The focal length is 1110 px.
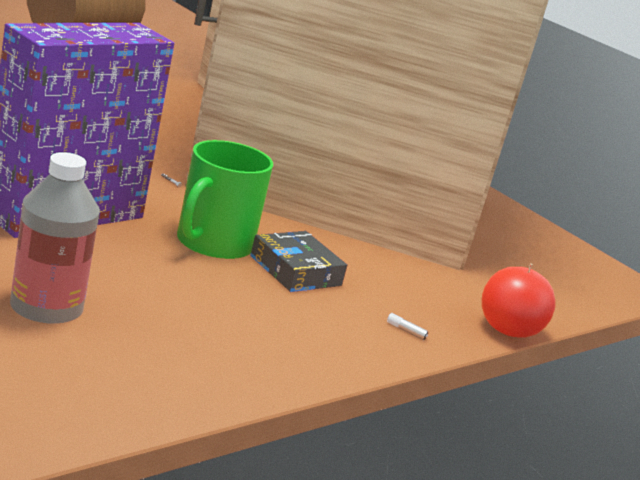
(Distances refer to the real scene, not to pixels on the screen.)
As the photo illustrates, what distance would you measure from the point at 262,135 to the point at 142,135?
0.169m

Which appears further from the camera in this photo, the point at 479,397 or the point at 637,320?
the point at 479,397

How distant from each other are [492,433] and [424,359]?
111.6cm

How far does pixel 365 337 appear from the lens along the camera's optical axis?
1.115 m

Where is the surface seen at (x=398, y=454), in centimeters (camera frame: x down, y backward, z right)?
(39.1, -202.4, 14.3)

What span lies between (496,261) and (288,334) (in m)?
0.382

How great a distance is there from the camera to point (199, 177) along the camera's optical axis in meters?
1.173

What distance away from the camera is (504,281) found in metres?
1.164

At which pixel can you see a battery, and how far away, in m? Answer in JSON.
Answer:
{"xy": [407, 326], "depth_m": 1.140}

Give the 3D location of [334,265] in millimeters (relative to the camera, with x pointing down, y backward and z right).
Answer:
(27, -1185, 15)

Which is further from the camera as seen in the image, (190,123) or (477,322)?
(190,123)

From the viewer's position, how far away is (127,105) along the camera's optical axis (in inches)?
45.52

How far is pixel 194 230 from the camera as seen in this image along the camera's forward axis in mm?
1180

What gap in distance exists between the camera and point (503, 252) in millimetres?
1399

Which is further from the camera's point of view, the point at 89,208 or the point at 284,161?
the point at 284,161

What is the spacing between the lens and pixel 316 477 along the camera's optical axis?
1.904 metres

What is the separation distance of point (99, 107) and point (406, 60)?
0.345 m

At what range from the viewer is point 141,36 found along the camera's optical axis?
3.784ft

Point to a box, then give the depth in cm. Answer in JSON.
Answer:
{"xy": [298, 260], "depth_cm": 117.6}
